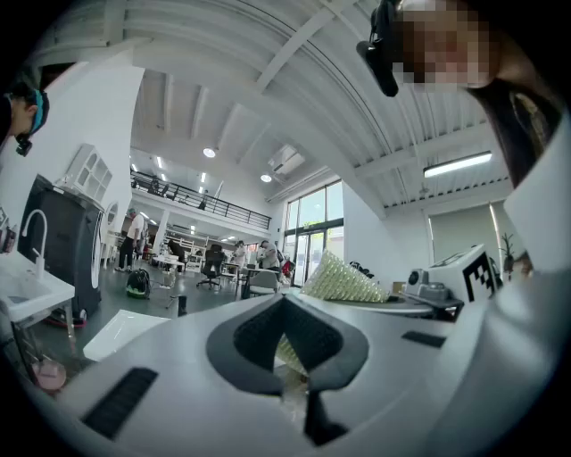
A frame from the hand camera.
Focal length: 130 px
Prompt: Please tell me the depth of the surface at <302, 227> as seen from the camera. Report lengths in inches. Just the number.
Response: 234.0

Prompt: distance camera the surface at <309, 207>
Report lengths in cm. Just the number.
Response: 601.8

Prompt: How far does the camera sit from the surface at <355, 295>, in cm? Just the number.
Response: 12.8

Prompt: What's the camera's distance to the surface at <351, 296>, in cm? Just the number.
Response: 12.8

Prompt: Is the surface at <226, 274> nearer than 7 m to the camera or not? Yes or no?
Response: Yes.

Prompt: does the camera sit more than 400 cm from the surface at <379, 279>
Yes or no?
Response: No.

